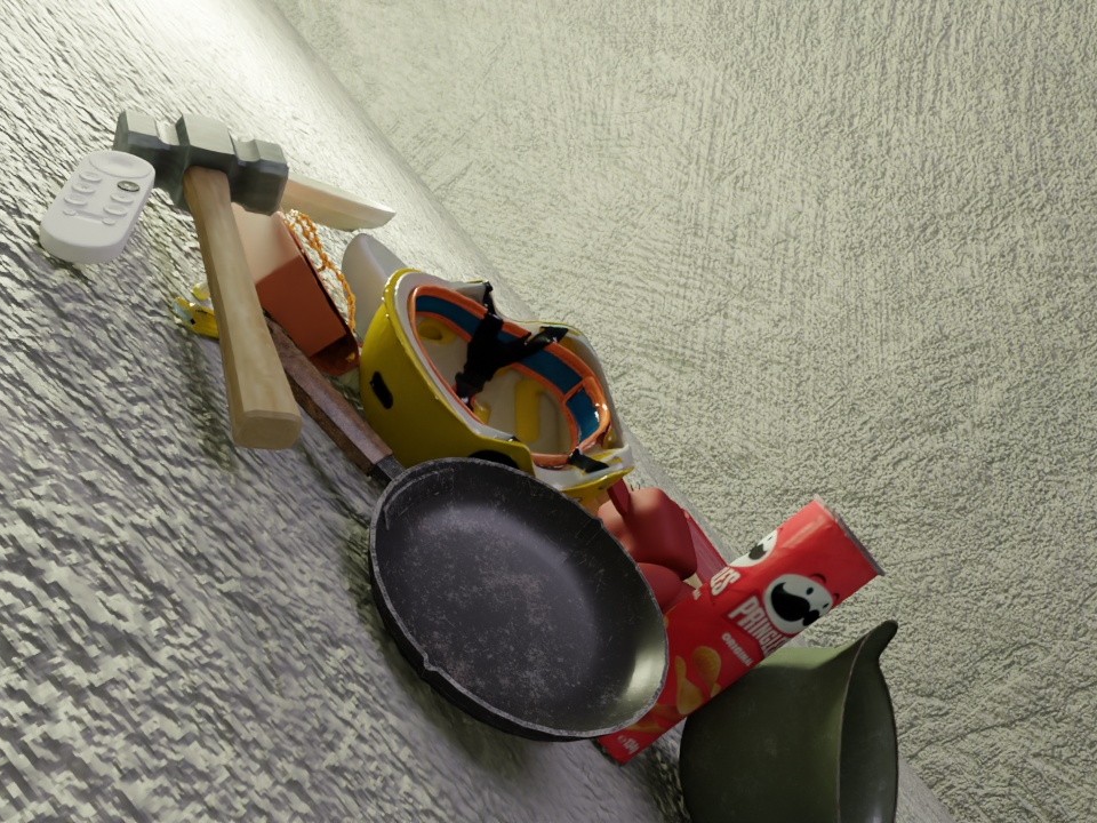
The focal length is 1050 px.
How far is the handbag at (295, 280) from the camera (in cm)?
83.1
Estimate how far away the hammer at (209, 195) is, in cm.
66.2
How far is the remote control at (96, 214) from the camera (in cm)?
61.0
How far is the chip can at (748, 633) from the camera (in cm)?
75.9
